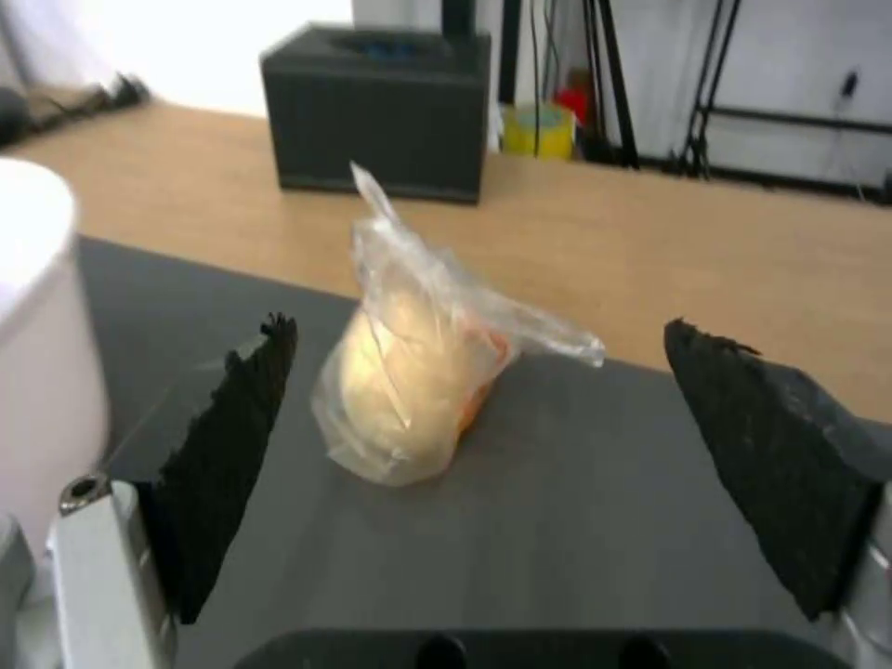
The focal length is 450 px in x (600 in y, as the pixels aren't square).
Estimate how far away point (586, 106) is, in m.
2.357
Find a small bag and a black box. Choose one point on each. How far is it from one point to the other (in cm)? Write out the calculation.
Small bag: pixel (416, 360), depth ≈ 20.6 cm
Black box: pixel (395, 103), depth ≈ 39.7 cm
Gap across the image ≈ 16.3 cm
Depth gap = 39.7 − 20.6 = 19.1 cm
Distance = √(gap across the image² + depth gap²) = √(16.3² + 19.1²) = 25.1 cm
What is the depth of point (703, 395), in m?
0.109
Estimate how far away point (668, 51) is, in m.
2.374
